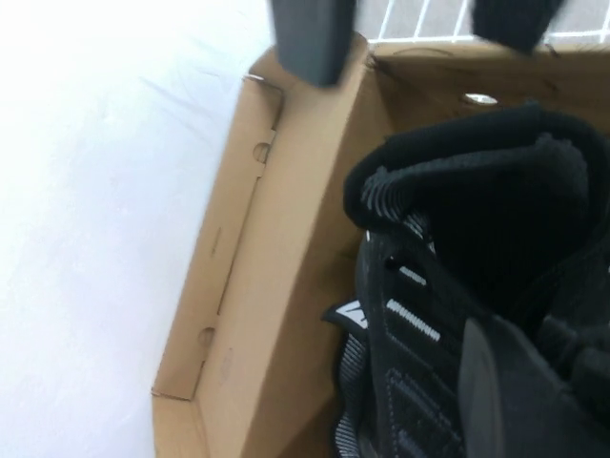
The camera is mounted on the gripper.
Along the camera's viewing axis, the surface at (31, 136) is 17.5 in out.
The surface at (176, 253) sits 21.8 in from the camera.
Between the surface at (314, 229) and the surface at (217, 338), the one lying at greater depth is the surface at (217, 338).
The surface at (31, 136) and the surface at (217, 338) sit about 9.2 in from each other.
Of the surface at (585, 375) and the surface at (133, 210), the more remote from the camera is the surface at (133, 210).
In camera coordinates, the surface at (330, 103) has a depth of 16.3 in.
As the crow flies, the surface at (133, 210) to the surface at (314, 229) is 8.3 in.
